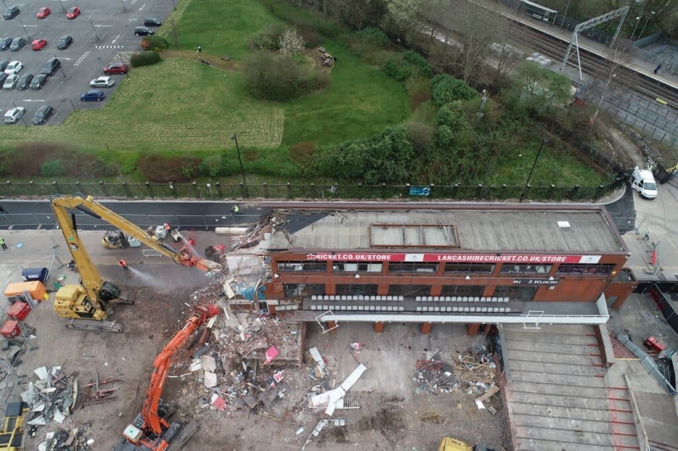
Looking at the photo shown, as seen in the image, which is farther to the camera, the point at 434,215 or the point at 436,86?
the point at 436,86

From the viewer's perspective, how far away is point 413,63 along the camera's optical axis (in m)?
66.1

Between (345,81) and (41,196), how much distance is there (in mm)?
43022

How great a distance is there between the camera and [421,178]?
5131 centimetres

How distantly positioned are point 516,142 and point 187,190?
40642 mm

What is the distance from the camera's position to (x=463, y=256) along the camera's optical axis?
106 ft

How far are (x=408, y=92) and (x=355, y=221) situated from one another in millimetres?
35079

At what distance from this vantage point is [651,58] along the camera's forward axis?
66.3 metres

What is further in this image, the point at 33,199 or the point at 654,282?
the point at 33,199

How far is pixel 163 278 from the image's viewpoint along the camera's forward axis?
4222cm

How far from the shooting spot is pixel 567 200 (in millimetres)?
50719

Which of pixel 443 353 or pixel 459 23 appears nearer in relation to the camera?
pixel 443 353

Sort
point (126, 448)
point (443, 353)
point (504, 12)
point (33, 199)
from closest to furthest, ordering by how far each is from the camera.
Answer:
point (126, 448)
point (443, 353)
point (33, 199)
point (504, 12)

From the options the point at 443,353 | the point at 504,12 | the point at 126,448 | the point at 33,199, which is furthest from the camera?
the point at 504,12

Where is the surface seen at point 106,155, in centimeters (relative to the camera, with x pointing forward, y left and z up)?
(5441, 2887, 875)

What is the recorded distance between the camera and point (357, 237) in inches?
1326

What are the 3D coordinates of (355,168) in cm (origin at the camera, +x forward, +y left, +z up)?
(5088, -196, 657)

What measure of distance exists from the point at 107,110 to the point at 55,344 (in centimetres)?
3703

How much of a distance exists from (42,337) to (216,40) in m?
56.4

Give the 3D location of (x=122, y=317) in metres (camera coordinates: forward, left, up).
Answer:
(39.19, 19.37, -8.19)

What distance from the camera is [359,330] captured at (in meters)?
38.1

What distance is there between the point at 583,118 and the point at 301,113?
121 ft

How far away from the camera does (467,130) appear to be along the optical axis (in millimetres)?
53469
